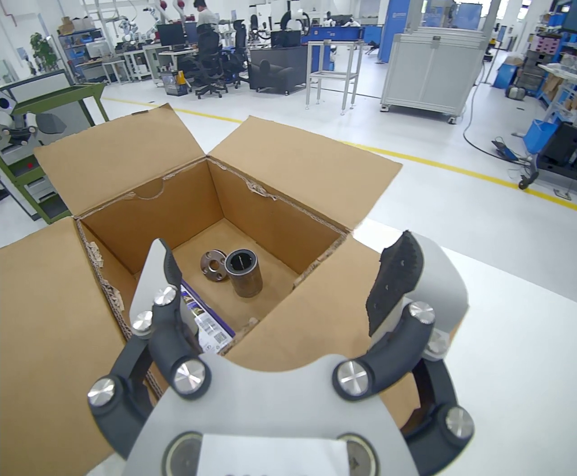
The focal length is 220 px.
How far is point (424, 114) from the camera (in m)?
2.751
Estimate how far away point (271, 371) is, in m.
0.161
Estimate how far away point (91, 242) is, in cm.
28.0
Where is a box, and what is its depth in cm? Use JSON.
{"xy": [280, 176], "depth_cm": 31.8}
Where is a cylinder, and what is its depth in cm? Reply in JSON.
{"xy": [244, 273], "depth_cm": 32.4}
